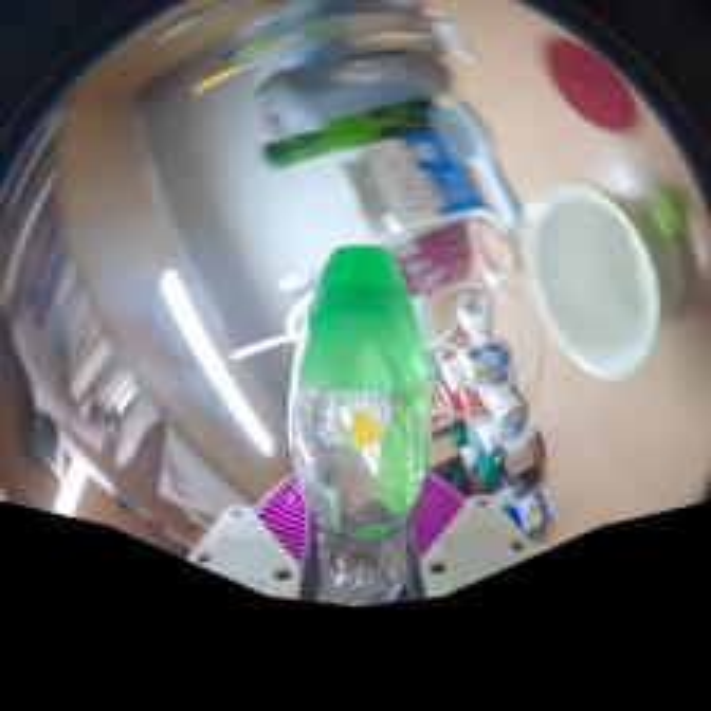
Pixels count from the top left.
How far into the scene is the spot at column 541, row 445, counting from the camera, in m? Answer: Approx. 0.344 m
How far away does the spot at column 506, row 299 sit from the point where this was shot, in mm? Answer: Approx. 348 mm
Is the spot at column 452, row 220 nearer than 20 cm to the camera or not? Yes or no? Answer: No
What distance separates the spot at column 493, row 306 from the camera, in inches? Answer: Approx. 15.7 in
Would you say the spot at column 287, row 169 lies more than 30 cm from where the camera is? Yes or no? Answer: Yes
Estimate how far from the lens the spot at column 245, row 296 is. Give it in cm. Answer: Approx. 58.4 cm
